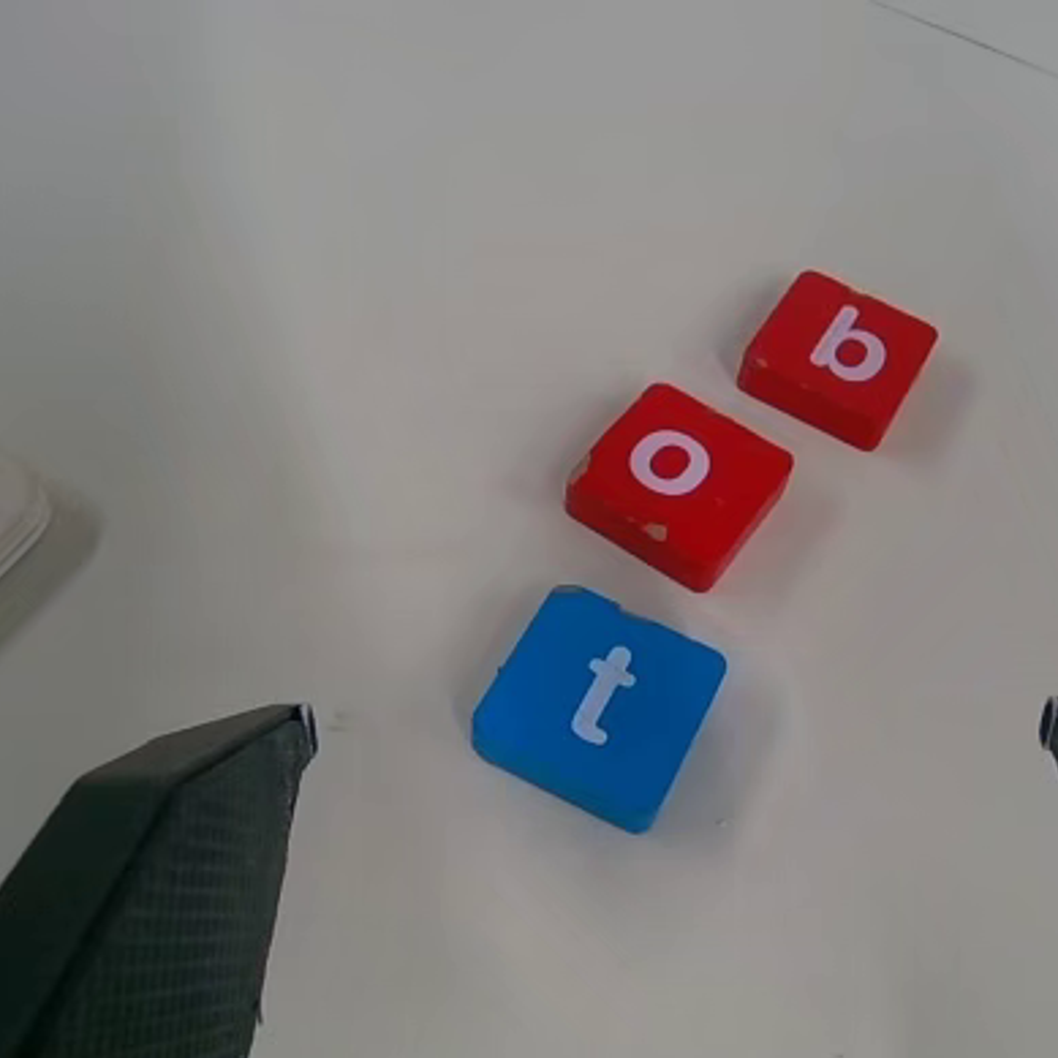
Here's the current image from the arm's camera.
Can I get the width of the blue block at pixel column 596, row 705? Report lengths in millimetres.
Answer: 31mm
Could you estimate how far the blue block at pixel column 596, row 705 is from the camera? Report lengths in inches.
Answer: 6.5in
